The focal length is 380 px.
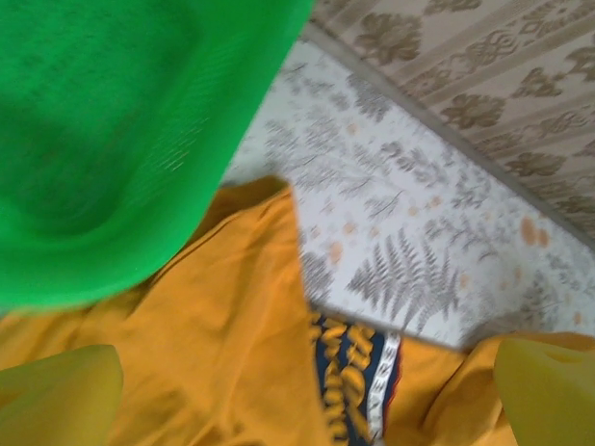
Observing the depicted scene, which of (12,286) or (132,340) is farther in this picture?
(132,340)

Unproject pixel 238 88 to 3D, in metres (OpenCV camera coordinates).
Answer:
(-0.030, -0.069, 0.193)

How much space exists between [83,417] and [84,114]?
206 mm

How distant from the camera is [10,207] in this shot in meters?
0.204

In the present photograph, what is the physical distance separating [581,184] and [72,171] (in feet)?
1.975

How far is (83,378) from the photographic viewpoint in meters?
0.081

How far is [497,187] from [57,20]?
0.483 metres

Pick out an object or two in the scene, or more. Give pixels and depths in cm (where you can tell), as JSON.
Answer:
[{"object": "mustard-orange cotton t-shirt", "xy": [219, 347], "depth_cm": 22.9}, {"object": "green plastic mesh basket", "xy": [114, 135]}]

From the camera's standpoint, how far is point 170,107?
251mm

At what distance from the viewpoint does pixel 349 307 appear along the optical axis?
13.00 inches

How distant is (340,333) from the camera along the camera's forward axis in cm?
30.6

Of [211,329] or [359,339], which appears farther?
[359,339]

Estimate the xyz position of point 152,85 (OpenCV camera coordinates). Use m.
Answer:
(-0.099, -0.094, 0.255)

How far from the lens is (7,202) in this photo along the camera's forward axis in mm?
204

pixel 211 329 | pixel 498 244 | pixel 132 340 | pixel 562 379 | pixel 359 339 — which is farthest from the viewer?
pixel 498 244

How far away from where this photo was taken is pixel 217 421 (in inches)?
9.18

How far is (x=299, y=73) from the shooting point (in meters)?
0.331

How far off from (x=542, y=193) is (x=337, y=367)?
1.481 ft
